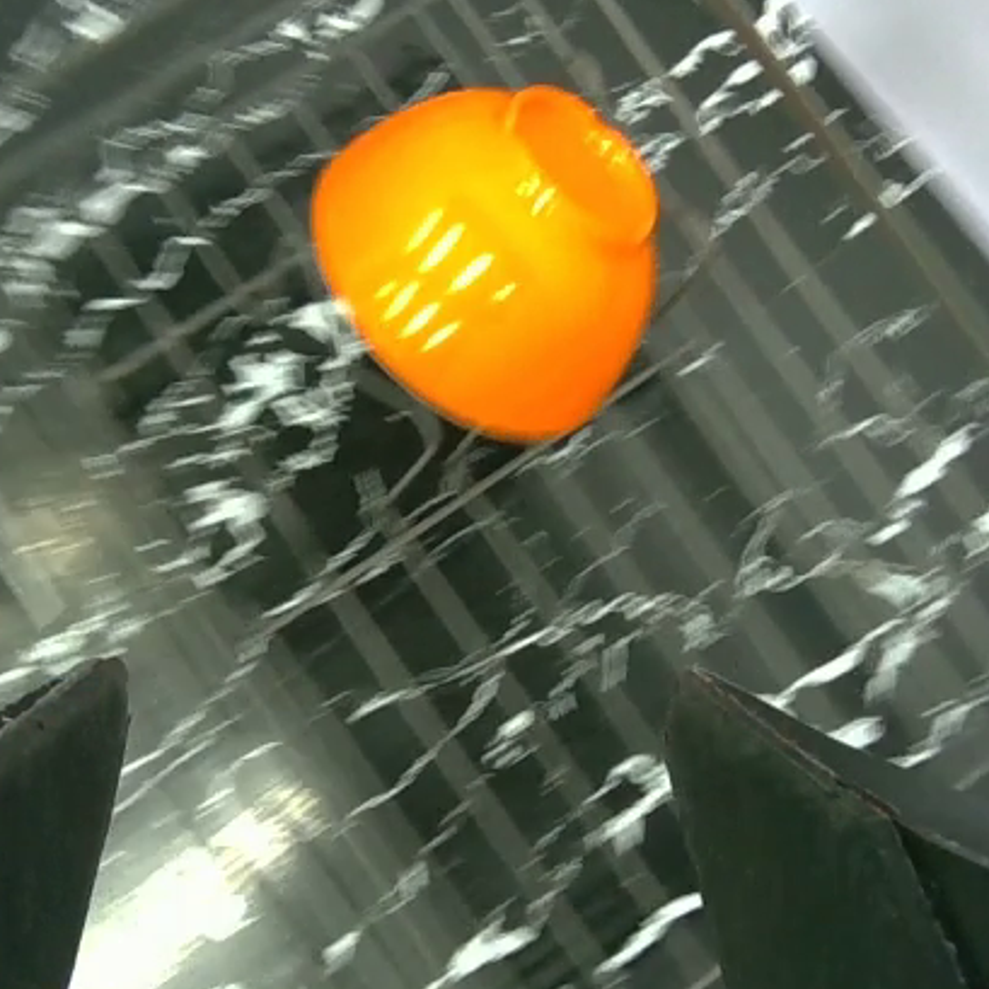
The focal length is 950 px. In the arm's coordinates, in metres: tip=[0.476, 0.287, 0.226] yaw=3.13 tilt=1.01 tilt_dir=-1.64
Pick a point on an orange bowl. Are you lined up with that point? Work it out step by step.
Orange bowl: at (482, 223)
Where the gripper would land, going straight down: (343, 694)
Error right in the image ≈ 0.034 m
Error up in the image ≈ 0.130 m
Image right, in the arm's axes = (cos(yaw), sin(yaw)) = (cos(3.13), sin(3.13)) = (-1.000, 0.012)
Image up, in the arm's axes = (-sin(yaw), cos(yaw)) = (-0.012, -1.000)
Move = error right × image right + error up × image up = 0.034 × (-1.000, 0.012) + 0.130 × (-0.012, -1.000) = (-0.036, -0.130) m
Target = tip + move = (0.476, 0.287) + (-0.036, -0.130) = (0.440, 0.157) m
Length of the move = √((-0.036)² + (-0.130)²) = 0.135 m
Lined up (within 0.02 m)? 0.135 ≥ 0.02, so no
